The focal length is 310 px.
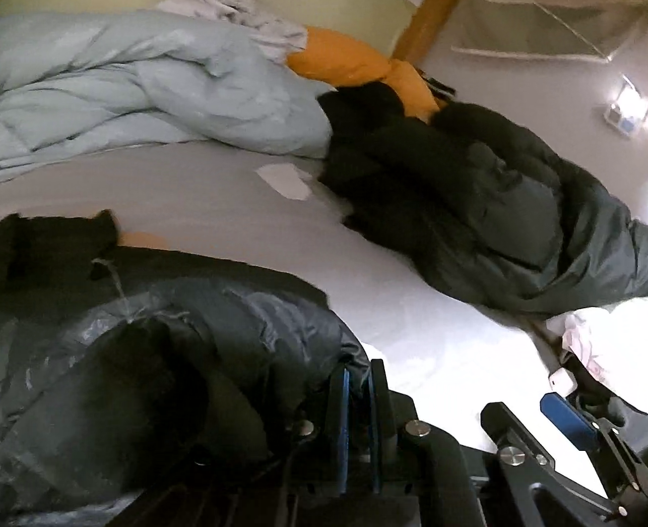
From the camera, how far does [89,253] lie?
0.693 feet

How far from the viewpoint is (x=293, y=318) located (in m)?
0.16

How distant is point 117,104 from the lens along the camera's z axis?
1.246ft

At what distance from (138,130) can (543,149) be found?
2.435 feet

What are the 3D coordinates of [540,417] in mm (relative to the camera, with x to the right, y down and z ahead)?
(260, 183, 272)

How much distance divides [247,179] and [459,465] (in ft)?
1.59

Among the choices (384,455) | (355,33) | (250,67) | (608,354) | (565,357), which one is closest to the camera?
(384,455)

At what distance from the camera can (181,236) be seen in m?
0.32

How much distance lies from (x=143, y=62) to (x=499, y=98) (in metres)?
0.89

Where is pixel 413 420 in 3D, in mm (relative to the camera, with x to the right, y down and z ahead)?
(25, 45, 78)

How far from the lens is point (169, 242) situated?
1.013 ft

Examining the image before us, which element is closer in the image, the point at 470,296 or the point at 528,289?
the point at 528,289

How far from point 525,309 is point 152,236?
1.594ft

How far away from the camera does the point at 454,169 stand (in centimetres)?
32.2

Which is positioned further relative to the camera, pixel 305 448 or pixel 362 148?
pixel 362 148

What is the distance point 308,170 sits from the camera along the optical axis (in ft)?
1.92

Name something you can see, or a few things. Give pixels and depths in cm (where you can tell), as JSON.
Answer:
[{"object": "orange pillow", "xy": [355, 62], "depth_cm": 71.1}, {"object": "light grey duvet", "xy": [129, 87], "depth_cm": 37.8}, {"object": "dark grey puffer jacket", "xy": [154, 349]}, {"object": "dark green coat", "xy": [532, 213], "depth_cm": 31.0}, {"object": "white bed sheet", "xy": [406, 304], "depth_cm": 36.1}]

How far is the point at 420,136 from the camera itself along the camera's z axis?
0.36 m
